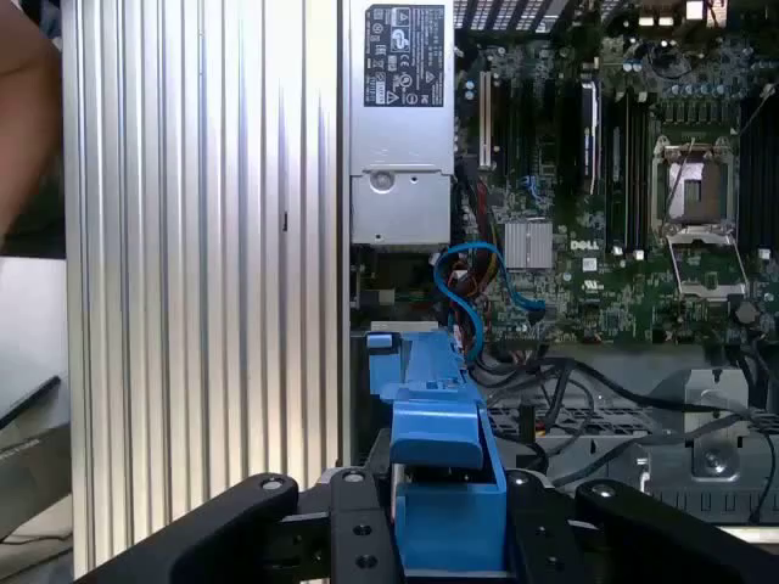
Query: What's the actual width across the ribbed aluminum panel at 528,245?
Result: 4.3 cm
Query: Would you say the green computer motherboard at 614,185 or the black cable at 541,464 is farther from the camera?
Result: The green computer motherboard
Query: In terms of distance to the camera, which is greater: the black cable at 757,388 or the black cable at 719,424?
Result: The black cable at 757,388
